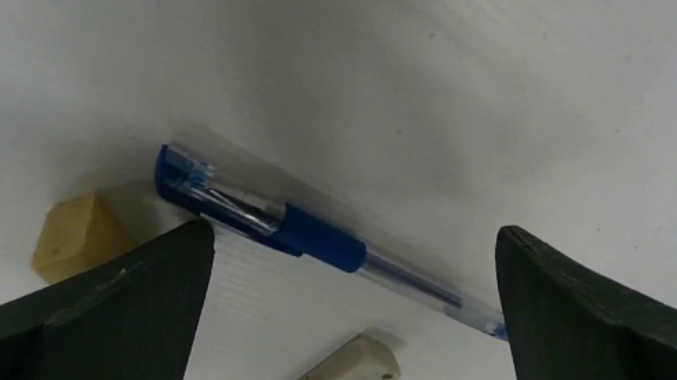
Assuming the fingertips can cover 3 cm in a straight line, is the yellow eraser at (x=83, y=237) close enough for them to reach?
nope
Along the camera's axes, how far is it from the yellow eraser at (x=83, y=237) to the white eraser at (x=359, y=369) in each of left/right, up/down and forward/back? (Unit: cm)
6.2 cm right / 5.4 cm down / 6.6 cm forward
